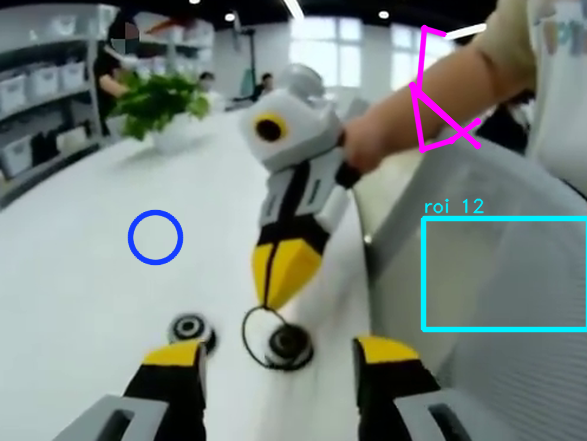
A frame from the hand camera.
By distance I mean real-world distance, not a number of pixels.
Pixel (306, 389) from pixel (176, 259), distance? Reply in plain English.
roughly 22.7 cm
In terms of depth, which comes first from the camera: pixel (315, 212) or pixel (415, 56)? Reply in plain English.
Pixel (315, 212) is closer to the camera.
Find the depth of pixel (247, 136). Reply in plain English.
20.1 cm from the camera.
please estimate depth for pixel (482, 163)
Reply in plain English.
Looks like 19.1 cm.
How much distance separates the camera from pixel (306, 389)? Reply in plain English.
16.9 cm or so.
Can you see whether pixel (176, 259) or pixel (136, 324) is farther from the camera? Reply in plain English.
Pixel (176, 259), I'd say.
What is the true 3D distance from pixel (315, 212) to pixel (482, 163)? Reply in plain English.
About 18.0 cm, straight-line.
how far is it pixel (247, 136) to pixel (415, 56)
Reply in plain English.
My estimate is 535.5 cm.
